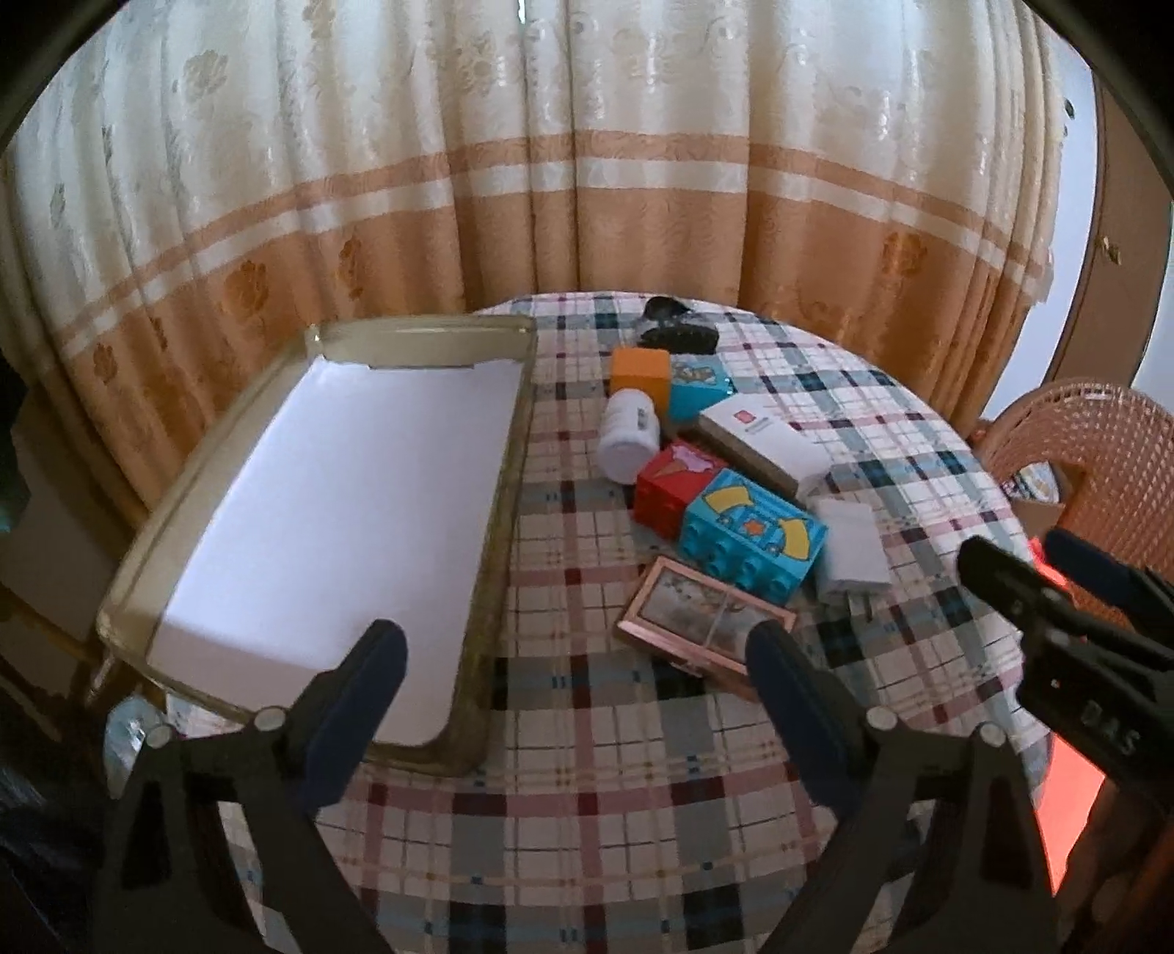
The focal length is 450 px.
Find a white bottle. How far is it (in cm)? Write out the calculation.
Location: (629, 432)
Opposite edges: (599, 432), (659, 441)
Size in pixels = √((659 − 599)² + (441 − 432)²) = 61 px
Physical size ≈ 3.2 cm
Distance = focal length × physical size / size in pixels = 450 × 3.2 / 61 = 23.6 cm
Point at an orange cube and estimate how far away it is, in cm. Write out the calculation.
Location: (646, 369)
Opposite edges: (610, 379), (670, 384)
Size in pixels = √((670 − 610)² + (384 − 379)²) = 60 px
Physical size ≈ 3.7 cm
Distance = focal length × physical size / size in pixels = 450 × 3.7 / 60 = 27.8 cm
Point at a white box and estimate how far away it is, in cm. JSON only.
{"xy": [748, 425], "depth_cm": 24.9}
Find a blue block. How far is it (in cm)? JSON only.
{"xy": [743, 534], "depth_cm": 18.9}
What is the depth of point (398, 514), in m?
0.23
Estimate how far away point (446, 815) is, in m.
0.13
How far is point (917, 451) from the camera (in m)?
0.26
